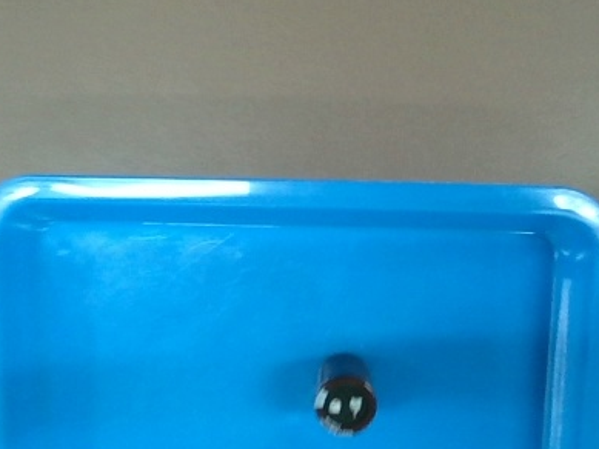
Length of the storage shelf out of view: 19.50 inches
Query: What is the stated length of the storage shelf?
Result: The stated length of the storage shelf is 19.50 inches.
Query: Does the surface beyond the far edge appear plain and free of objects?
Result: Yes, the surface beyond the far edge appears plain and free of objects.
Query: Quick one: depth of the surface at x=490, y=143?
Result: ~323mm
Query: delta depth the surface at x=478, y=377 vs the capacitor at pixel x=345, y=397?
Result: ~44mm
Query: From where this photo was taken, how far away is the surface at x=196, y=340?
Result: ~333mm
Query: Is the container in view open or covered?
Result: The container is open, with no cover over it.
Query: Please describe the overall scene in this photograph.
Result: A shiny blue tray with raised, rounded edges rests against a plain brownish-grey surface. A single small, dark cylindrical object with two pale marks on its visible end lies in the tray. The image is somewhat blurry.
